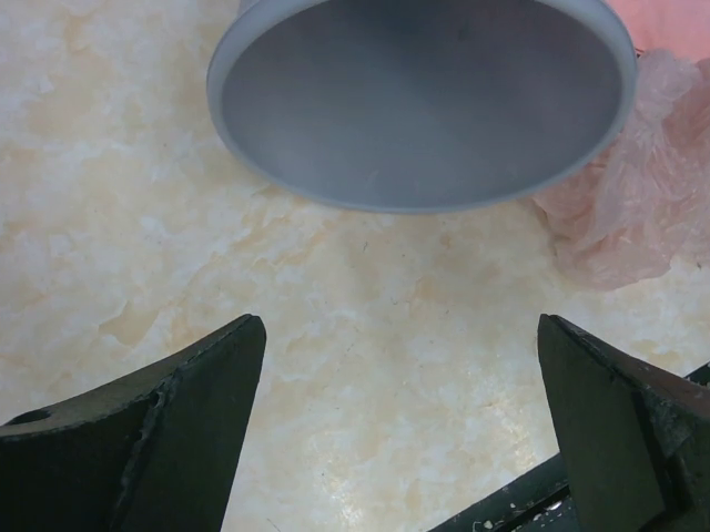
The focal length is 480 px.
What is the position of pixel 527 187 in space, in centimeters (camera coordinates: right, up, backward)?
(13.4, 6.1, -36.1)

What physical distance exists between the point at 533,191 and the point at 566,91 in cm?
8.9

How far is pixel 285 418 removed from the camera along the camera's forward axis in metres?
0.376

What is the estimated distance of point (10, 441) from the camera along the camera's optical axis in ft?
0.188

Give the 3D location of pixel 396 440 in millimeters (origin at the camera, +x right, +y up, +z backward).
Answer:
(34, -140, -383)

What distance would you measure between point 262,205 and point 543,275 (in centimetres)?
25.4

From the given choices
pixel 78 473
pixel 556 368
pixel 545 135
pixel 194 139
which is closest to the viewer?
pixel 78 473

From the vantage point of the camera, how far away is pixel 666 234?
402mm

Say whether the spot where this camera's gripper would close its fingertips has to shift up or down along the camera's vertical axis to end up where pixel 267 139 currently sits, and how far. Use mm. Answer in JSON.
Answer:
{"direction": "up", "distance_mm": 105}

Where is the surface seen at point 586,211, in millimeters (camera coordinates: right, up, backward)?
(191, 45, -378)

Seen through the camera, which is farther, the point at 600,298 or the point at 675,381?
the point at 600,298

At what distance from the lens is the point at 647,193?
36.0 cm

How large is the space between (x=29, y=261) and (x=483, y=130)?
0.355m

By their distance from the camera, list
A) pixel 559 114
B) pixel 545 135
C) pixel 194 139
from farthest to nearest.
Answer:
pixel 194 139, pixel 545 135, pixel 559 114

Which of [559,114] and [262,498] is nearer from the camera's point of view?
[559,114]

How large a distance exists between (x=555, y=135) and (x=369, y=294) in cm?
18.8

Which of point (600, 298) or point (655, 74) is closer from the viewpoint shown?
point (655, 74)

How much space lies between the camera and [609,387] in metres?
0.093

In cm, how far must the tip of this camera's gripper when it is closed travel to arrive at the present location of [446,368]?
26.6

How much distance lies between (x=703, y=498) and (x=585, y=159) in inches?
11.28

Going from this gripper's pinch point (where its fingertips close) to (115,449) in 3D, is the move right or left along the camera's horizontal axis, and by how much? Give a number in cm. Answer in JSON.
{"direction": "left", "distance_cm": 5.0}

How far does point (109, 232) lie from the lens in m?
0.384

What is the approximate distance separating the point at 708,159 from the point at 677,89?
0.210 feet

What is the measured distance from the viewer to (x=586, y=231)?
38.2cm

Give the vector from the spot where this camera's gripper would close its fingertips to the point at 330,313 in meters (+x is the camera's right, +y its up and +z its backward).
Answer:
(-0.033, -0.019, -0.246)

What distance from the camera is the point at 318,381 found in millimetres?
384

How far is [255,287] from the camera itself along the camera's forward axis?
391mm
